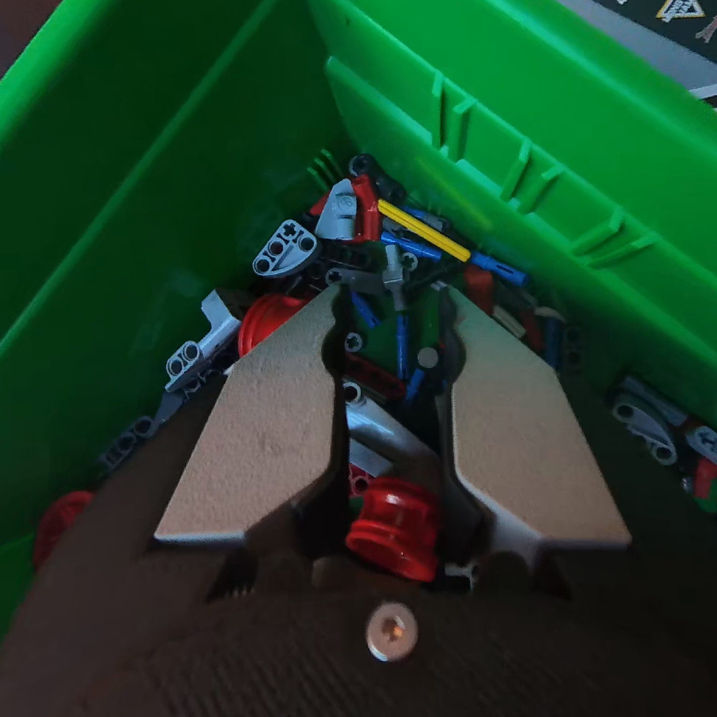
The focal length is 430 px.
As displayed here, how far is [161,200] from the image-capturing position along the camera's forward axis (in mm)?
105

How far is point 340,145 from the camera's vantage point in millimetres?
143

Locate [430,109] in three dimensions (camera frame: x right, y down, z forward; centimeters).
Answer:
(1.7, -5.8, 9.5)

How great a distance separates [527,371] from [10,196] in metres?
0.10

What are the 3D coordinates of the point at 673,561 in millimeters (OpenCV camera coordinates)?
(45, 28, 58)

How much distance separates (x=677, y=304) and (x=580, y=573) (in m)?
0.07

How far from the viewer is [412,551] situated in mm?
129

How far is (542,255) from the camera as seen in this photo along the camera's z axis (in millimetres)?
116

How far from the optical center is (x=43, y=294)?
0.330 ft

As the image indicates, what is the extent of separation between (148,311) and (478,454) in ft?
0.34

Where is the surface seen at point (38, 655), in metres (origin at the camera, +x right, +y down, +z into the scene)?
(-0.037, 0.035, 0.058)

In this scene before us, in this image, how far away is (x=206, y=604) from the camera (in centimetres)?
6.0

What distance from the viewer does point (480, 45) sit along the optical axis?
0.225ft

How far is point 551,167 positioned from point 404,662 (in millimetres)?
86

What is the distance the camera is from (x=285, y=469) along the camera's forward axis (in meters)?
0.08

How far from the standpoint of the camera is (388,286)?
15.2cm
